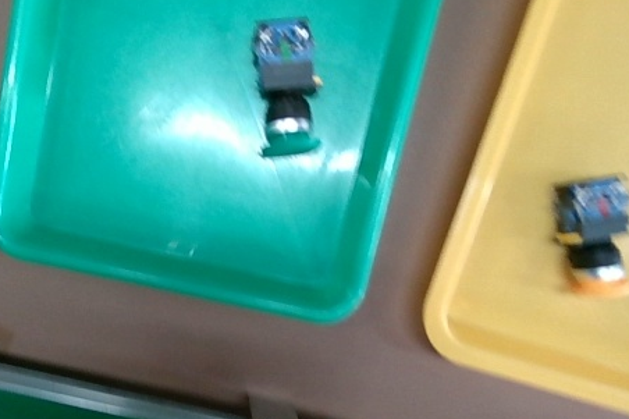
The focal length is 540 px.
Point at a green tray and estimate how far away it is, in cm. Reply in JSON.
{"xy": [131, 174], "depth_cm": 36.4}
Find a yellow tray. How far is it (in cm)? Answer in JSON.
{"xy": [596, 100], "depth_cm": 36.1}
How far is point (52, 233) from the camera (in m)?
0.365
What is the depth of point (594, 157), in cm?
36.9
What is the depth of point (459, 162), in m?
0.367
